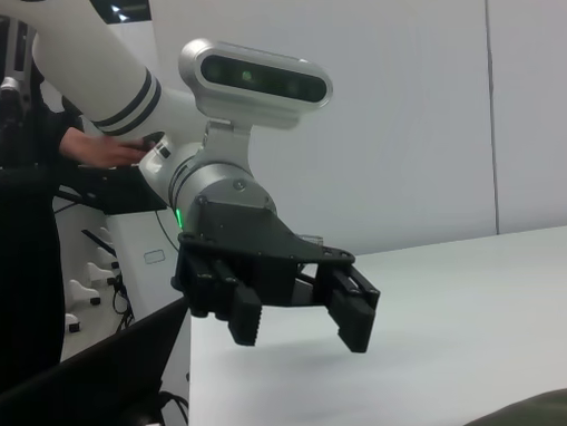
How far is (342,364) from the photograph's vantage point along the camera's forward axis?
19.86 inches

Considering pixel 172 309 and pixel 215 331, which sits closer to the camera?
pixel 215 331

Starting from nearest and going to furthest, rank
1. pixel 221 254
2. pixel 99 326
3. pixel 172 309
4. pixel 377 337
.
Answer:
pixel 221 254 < pixel 377 337 < pixel 172 309 < pixel 99 326

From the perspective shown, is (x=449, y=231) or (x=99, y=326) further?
(x=99, y=326)

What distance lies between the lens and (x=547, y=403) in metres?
0.342

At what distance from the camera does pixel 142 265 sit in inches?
63.34

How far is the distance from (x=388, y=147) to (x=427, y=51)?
0.121m

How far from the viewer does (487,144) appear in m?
0.834

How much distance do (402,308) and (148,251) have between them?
108.0 centimetres

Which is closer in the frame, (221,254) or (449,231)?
(221,254)

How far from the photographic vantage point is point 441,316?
0.580m

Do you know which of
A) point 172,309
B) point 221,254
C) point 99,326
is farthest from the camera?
point 99,326

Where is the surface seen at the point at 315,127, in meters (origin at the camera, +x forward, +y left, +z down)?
(0.812, -0.039, -0.103)

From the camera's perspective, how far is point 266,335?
583mm

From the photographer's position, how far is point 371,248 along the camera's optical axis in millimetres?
843

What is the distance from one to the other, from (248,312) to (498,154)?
60.5 cm

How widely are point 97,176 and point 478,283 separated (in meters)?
1.113

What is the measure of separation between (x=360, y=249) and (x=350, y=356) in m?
0.334

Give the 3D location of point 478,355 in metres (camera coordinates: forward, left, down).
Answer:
(0.490, -0.143, 0.104)

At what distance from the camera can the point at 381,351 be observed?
518 mm

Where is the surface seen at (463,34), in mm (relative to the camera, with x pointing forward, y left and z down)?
(807, -215, -213)

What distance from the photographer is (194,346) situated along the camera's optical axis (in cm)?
57.7

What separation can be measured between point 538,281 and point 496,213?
221 mm
